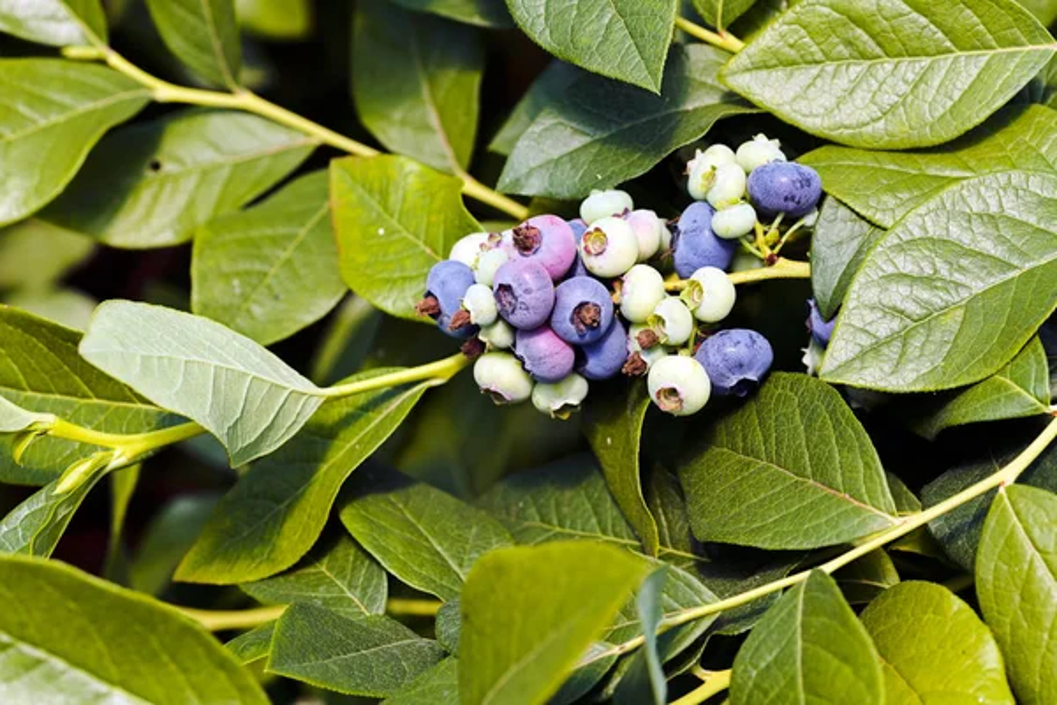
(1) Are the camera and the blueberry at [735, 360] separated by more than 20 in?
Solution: no
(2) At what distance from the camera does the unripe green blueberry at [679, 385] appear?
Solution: about 11.2 in
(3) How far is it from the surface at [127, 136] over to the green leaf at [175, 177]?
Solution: about 0.6 in
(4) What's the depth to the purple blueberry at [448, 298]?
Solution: about 11.7 in
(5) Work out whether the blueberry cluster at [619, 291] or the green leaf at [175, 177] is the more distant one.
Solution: the green leaf
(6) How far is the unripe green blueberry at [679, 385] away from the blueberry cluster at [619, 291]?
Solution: about 0.8 in
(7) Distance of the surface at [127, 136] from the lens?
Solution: about 14.8 in
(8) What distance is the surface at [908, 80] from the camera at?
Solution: about 11.7 in
